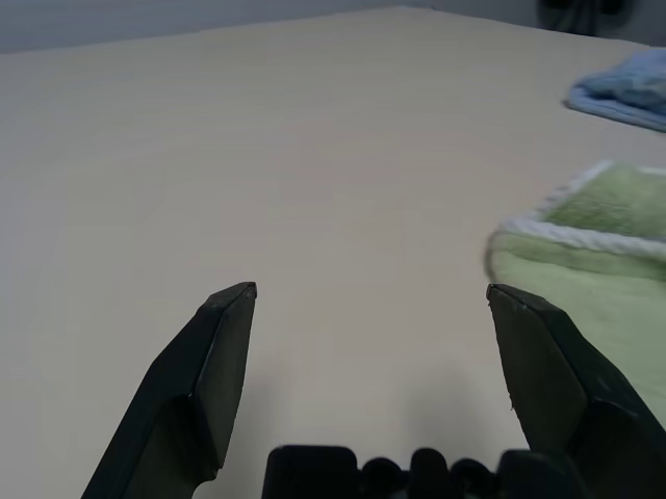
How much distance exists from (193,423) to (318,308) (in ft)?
0.375

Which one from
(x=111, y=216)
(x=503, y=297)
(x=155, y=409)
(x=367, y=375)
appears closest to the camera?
(x=155, y=409)

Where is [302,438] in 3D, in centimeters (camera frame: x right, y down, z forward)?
(-1.1, 6.6, 14.6)

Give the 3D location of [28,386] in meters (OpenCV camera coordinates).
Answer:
(-0.117, 0.051, 0.156)

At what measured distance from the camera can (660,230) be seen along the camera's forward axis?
217mm

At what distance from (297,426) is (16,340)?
127mm

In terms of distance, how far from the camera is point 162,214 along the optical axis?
0.243 meters

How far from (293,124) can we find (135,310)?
0.712ft

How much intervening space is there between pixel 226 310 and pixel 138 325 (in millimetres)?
104

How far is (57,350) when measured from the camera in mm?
169

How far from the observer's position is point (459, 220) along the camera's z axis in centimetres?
23.7

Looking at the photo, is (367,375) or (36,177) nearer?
(367,375)

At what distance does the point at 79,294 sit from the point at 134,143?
0.170m

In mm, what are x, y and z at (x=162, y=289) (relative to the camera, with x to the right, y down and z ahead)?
(-82, 17, 196)

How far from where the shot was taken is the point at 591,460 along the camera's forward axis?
0.072 m

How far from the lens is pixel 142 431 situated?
0.217 ft

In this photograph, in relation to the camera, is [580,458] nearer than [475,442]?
Yes

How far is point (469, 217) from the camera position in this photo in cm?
24.0

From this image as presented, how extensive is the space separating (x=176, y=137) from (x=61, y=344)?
20.5 centimetres

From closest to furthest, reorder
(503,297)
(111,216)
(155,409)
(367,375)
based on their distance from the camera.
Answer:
(155,409) → (503,297) → (367,375) → (111,216)

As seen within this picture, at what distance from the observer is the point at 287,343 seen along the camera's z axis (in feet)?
0.573

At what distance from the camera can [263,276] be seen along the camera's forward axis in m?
0.204

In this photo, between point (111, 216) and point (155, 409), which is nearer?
point (155, 409)
